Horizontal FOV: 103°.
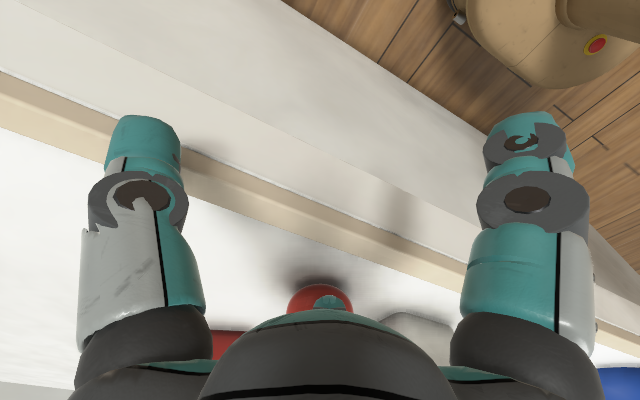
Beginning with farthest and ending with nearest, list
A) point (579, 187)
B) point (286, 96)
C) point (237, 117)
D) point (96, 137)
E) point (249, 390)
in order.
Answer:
point (286, 96), point (237, 117), point (96, 137), point (579, 187), point (249, 390)

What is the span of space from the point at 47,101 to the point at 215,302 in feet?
0.702

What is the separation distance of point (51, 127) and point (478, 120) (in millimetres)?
1281

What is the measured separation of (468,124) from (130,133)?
124.2 centimetres

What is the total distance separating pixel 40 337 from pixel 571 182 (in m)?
0.587

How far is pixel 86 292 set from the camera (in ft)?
0.179

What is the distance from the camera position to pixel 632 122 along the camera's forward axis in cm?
106.1

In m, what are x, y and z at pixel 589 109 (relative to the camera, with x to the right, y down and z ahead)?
(1.082, -0.363, 1.030)

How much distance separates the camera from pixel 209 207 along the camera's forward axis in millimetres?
167

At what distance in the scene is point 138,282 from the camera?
0.181 feet

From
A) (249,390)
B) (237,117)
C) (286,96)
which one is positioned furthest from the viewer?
(286,96)

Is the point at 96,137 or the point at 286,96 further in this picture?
the point at 286,96

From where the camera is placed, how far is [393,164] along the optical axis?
0.431 meters

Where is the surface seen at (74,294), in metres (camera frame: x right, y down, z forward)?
(-0.253, 0.098, 0.265)

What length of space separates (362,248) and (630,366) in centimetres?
49.5

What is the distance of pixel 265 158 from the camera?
0.530ft

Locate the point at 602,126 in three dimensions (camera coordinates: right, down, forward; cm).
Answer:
(118.6, -30.9, 107.7)

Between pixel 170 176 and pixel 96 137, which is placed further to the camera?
pixel 96 137

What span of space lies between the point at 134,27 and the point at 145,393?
0.413 metres

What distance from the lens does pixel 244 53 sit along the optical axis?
0.422 metres

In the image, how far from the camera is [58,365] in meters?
0.477

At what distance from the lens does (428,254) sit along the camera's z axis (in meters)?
0.182

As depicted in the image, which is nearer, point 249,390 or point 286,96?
point 249,390
